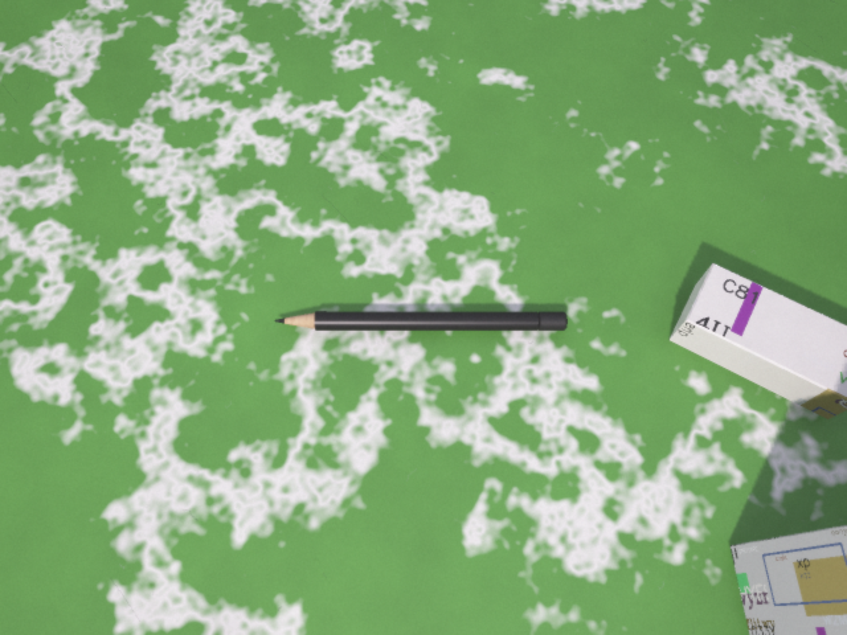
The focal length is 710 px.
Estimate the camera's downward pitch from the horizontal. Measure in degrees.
67
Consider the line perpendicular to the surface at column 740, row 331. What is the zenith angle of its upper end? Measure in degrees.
0
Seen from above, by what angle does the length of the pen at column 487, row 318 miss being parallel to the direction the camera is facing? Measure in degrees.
89
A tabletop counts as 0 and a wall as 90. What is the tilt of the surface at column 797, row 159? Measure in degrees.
0
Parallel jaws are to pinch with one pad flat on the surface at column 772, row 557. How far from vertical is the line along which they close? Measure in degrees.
72
